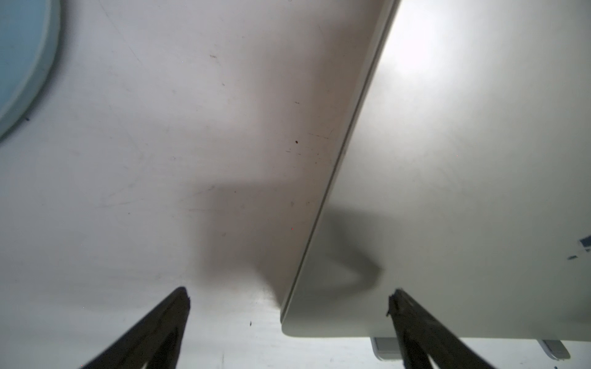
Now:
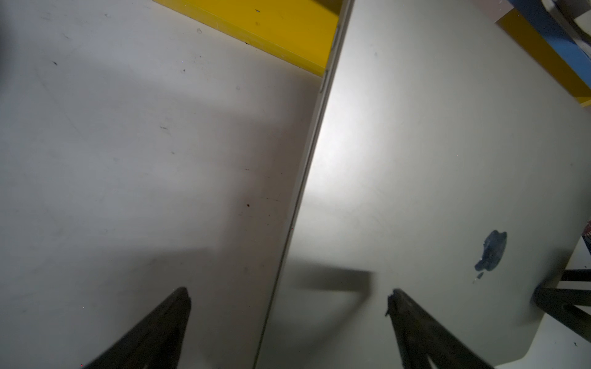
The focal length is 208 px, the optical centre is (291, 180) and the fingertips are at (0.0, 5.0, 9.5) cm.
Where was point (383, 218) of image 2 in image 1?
[453, 172]
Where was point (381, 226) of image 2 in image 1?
[449, 181]
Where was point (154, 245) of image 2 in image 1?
[212, 174]
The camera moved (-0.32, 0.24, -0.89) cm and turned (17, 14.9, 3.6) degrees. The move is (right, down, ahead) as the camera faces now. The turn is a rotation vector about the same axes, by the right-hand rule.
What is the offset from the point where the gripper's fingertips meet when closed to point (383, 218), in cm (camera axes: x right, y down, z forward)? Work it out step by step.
Same point in image 1: (453, 172)
Lens distortion: small
Corrected for the turn = (453, 172) rotated by (-17, -14.9, -3.6) degrees = (383, 224)
Shift in y = 224 - 218 = 6 px, too small to triangulate
Depth ≈ 9.7 cm
Right of the camera = (x - centre x) × depth / focal length = (383 - 291) × 9.7 / 208 = 4.3 cm
Down from the camera = (y - centre y) × depth / focal length = (218 - 180) × 9.7 / 208 = 1.8 cm
From the fingertips = (right, down, depth) - fingertips = (4.3, 1.8, 9.7) - (0.0, 5.0, 9.5) = (4.3, -3.2, 0.2) cm
Between the fingers? no
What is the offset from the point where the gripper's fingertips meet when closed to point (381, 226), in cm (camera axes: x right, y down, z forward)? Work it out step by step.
Same point in image 1: (449, 181)
Lens distortion: small
Corrected for the turn = (449, 181) rotated by (-17, -14.9, -3.6) degrees = (382, 233)
Shift in y = 233 - 226 = 7 px, too small to triangulate
Depth ≈ 9.8 cm
Right of the camera ≈ 4.2 cm
Down from the camera ≈ 2.0 cm
From the fingertips = (right, down, depth) - fingertips = (4.2, 2.0, 9.8) - (0.0, 5.0, 9.5) = (4.2, -3.0, 0.3) cm
Between the fingers? no
